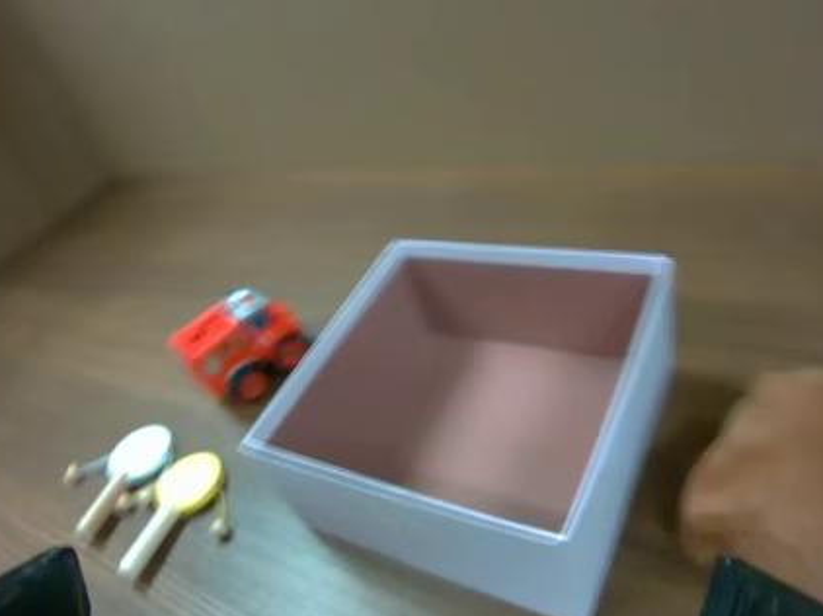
how much to nudge the hand left or right for the toy car
Use millimetres.
left 132
how much to nudge the hand left or right for the plush toy
Use millimetres.
right 163
How far should the end effector advance along its axis to be level with the toy car, in millimetres?
382
Along the approach axis only, how far from the fingertips to the plush toy, in millimetres?
149
